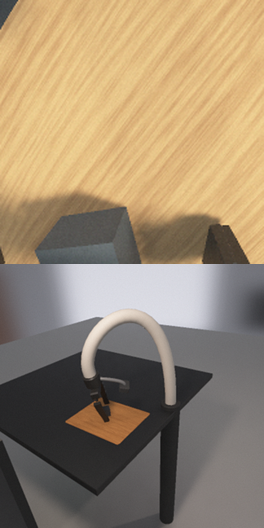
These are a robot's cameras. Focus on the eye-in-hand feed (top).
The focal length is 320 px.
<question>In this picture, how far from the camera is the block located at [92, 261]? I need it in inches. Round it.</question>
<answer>Its depth is about 5 inches.</answer>
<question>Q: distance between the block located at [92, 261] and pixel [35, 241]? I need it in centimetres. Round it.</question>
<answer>6 centimetres or so.</answer>
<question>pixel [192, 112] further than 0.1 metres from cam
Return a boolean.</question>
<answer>true</answer>
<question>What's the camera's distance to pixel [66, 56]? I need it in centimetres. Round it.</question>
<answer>I'd say 14 centimetres.</answer>
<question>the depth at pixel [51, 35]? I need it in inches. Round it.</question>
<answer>Around 6 inches.</answer>
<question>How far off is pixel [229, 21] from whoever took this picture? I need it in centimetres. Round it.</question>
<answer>13 centimetres.</answer>
